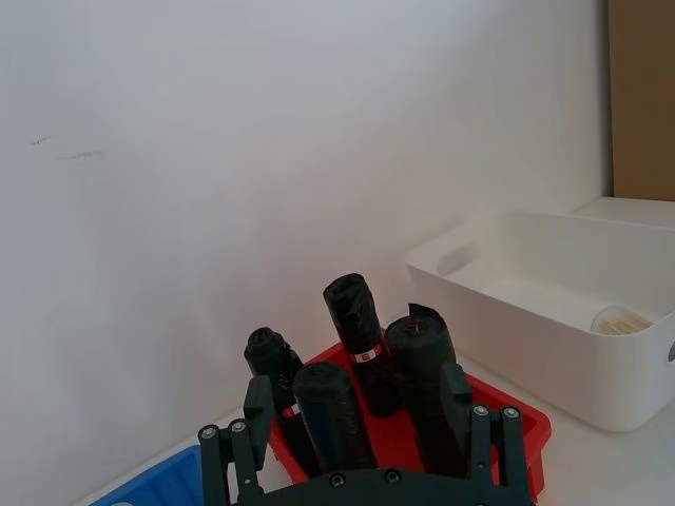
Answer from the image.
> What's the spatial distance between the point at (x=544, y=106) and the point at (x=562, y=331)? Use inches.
Estimated: 20.7 inches.
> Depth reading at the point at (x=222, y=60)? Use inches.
I'd say 18.1 inches.
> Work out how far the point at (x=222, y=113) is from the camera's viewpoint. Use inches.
Somewhere near 18.5 inches.
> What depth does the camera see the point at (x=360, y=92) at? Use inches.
21.6 inches from the camera.
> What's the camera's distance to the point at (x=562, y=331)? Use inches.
The camera is 13.5 inches from the point at (x=562, y=331).
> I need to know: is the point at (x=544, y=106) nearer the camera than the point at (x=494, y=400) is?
No
